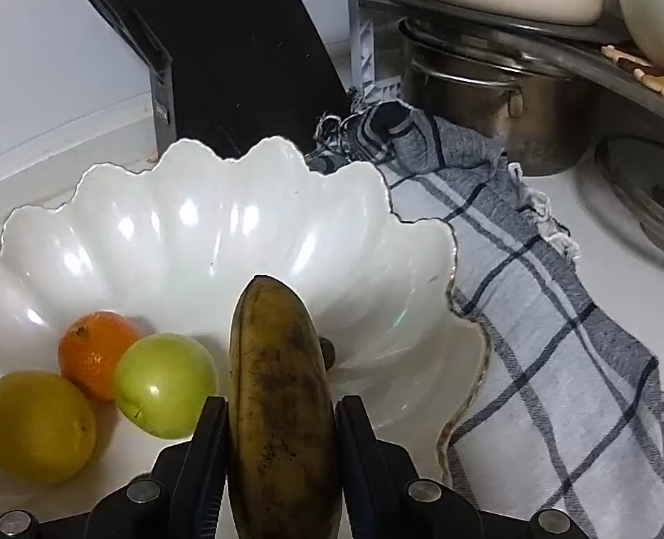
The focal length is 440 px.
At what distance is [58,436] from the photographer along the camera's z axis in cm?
14.9

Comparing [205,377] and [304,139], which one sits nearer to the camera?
[205,377]

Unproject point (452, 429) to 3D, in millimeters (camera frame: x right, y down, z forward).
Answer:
(41, 52, 135)

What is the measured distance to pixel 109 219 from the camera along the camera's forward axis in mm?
262

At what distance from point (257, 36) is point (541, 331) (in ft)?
0.893

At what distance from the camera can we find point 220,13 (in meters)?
0.261

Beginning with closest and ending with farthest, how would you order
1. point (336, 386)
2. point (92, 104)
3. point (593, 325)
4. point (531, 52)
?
point (336, 386), point (593, 325), point (531, 52), point (92, 104)

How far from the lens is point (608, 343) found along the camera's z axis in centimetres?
21.7

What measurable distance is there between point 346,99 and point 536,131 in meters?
0.165

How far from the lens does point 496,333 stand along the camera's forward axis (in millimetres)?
231

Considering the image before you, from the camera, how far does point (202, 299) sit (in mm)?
260

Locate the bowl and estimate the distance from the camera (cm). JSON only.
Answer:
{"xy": [205, 225], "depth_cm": 26.9}

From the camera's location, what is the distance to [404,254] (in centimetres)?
21.2

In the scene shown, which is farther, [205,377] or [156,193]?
[156,193]

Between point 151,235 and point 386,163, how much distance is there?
0.626ft

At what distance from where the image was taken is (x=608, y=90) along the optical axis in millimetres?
322

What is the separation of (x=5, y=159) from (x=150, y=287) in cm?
24.5

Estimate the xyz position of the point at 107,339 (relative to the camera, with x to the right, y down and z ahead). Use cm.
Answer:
(-10.9, 3.4, 19.2)

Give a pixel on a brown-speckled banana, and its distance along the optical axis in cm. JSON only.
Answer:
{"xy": [283, 431], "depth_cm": 9.7}
